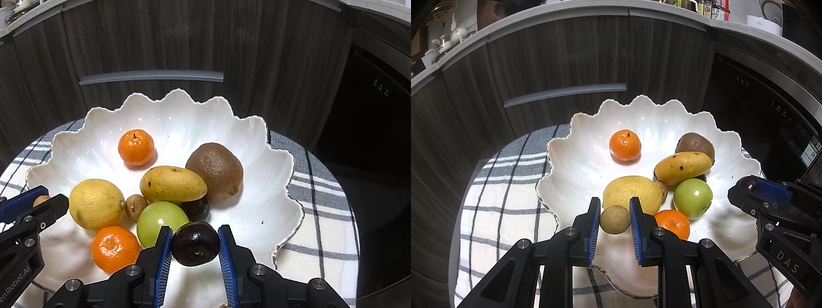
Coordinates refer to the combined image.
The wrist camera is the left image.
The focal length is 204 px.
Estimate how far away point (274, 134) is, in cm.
31.1
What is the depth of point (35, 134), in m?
0.832
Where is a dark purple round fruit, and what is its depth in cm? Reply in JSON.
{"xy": [196, 243], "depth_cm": 10.4}
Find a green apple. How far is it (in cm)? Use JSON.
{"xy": [159, 220], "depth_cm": 16.0}
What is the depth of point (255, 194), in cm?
20.6
